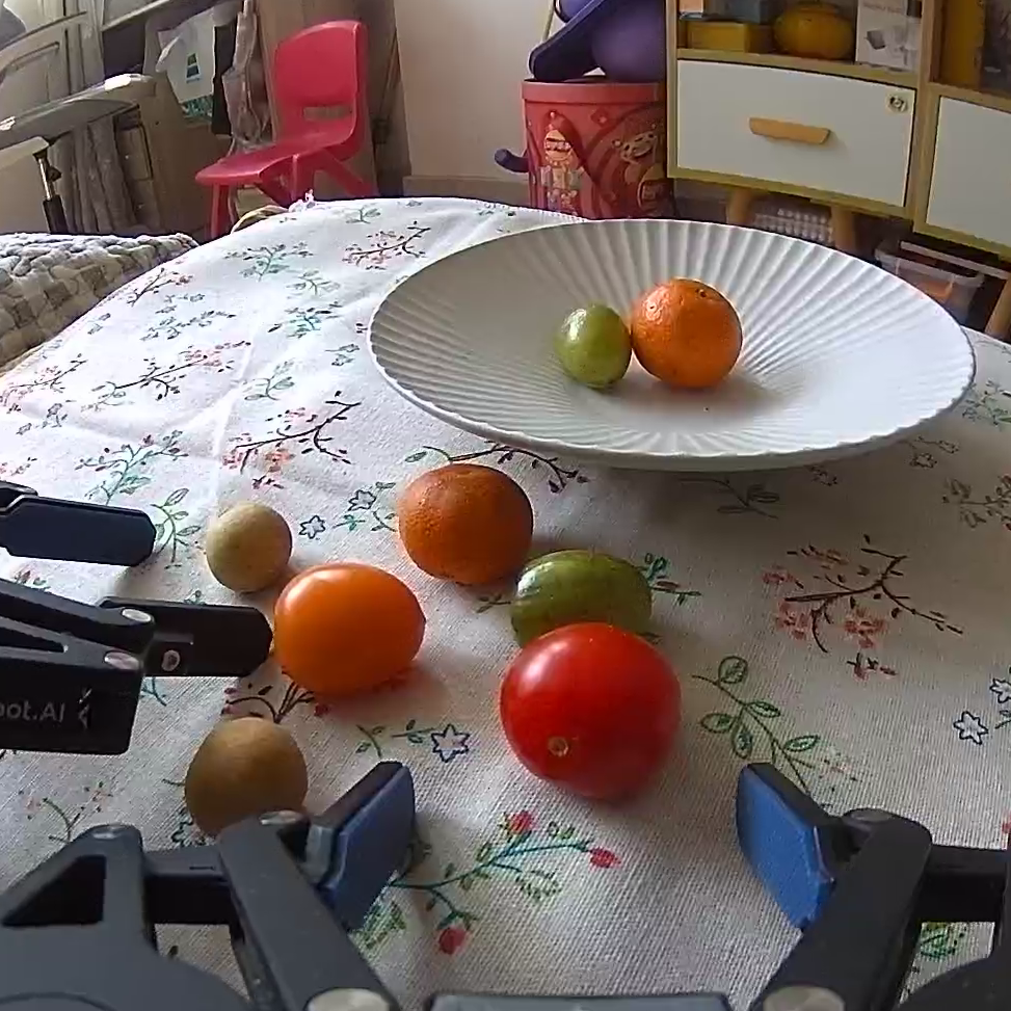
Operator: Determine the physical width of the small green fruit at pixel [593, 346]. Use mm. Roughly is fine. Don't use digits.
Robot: Twenty-seven millimetres
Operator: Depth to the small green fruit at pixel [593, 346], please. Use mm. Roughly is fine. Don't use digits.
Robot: Two hundred seventy-one millimetres
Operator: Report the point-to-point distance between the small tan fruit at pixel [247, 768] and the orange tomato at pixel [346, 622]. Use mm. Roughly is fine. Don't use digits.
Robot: Forty-five millimetres
